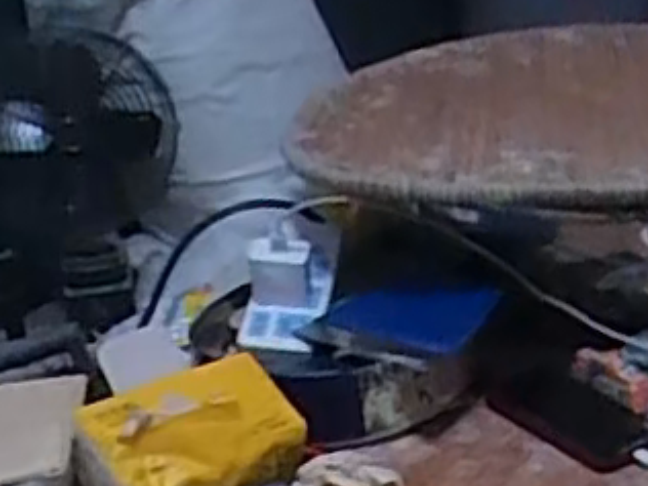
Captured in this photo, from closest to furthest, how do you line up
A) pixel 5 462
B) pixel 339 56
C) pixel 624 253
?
pixel 5 462, pixel 624 253, pixel 339 56

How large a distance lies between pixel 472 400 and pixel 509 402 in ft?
0.114

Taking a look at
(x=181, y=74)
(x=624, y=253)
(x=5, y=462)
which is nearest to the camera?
(x=5, y=462)

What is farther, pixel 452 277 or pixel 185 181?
pixel 185 181

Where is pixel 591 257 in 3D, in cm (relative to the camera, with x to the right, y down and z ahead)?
(23.7, 1.3, 103.3)

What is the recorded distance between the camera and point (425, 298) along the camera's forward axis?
1044 millimetres

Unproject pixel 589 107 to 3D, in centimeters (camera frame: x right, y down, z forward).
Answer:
(25.5, -13.0, 112.9)

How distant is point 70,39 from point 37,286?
276mm

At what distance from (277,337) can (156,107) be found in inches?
13.80

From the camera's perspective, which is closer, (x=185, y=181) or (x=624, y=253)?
(x=624, y=253)

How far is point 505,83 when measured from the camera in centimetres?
124.6

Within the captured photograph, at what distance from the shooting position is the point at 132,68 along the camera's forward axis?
1.315m

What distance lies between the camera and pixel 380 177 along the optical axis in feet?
3.198

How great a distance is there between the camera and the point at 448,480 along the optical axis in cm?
92.9

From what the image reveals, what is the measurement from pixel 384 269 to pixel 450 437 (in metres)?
0.188

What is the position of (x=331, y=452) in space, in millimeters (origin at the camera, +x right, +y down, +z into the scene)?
(6, 167, 935)

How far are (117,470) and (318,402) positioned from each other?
0.174 m

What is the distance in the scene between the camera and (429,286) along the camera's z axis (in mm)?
1092

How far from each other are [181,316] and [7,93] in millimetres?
283

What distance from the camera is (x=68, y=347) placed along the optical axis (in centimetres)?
115.2

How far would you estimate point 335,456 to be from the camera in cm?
92.1

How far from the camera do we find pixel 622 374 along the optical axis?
0.990 meters

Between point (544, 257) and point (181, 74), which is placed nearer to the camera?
point (544, 257)
